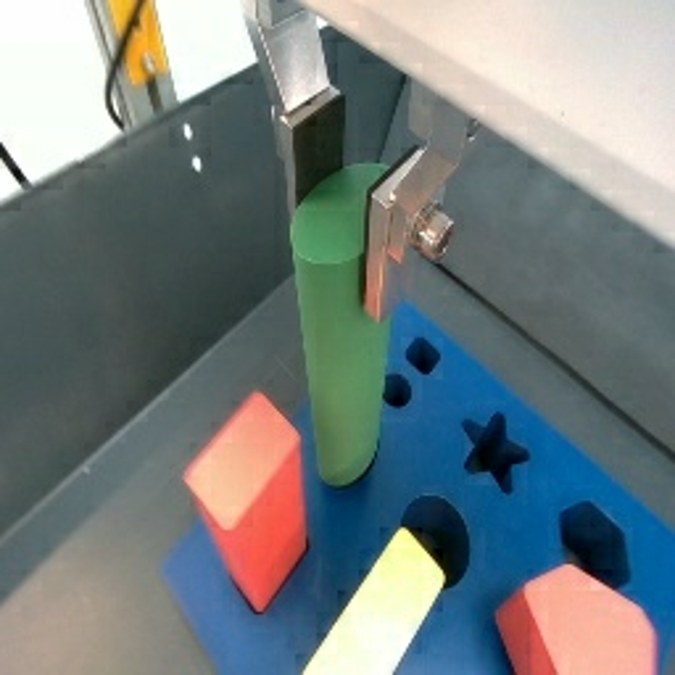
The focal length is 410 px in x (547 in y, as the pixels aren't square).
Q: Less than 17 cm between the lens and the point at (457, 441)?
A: No
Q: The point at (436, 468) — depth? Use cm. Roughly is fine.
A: 27
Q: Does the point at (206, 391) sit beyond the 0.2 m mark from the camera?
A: Yes
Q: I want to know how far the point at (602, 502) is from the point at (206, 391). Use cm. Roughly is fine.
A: 30
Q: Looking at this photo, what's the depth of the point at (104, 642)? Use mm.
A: 263
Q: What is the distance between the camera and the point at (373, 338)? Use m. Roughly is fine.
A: 0.16
